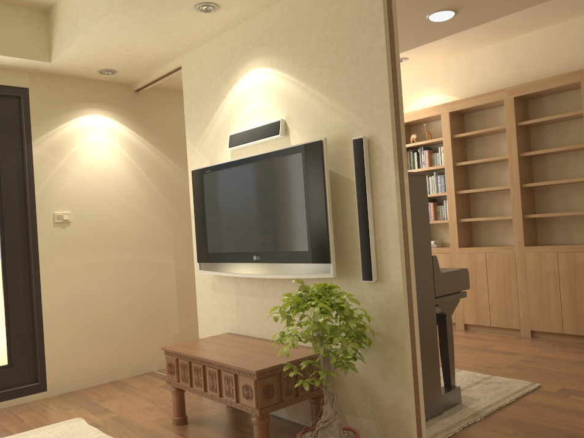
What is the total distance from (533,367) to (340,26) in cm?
301

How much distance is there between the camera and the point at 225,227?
3.64 meters

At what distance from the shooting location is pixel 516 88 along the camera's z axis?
5.24 meters

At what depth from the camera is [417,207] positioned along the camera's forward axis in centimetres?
324

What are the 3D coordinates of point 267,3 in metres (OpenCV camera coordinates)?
(-0.15, -1.33, 3.32)

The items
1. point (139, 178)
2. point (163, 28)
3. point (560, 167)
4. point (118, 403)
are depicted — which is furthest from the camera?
point (560, 167)

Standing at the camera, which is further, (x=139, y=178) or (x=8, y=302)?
(x=139, y=178)

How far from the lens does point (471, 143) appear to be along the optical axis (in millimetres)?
5937

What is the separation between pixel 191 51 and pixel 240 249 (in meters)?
1.63

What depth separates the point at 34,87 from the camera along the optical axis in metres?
4.33

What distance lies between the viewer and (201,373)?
3.16m

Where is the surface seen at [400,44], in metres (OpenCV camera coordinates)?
(0.86, -1.38, 4.28)

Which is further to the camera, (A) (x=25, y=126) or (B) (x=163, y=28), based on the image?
(A) (x=25, y=126)

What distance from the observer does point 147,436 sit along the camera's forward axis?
328cm

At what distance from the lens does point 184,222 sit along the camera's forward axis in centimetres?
517

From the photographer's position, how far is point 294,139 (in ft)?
10.7

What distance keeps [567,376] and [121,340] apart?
357 cm

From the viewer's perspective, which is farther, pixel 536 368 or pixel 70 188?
pixel 70 188

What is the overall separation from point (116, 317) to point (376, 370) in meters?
2.68

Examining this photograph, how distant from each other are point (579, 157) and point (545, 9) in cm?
139

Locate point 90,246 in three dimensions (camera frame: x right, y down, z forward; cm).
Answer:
(-170, 23, 456)

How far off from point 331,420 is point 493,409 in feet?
4.10

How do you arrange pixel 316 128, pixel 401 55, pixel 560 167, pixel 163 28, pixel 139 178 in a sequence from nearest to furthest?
pixel 316 128, pixel 163 28, pixel 139 178, pixel 560 167, pixel 401 55
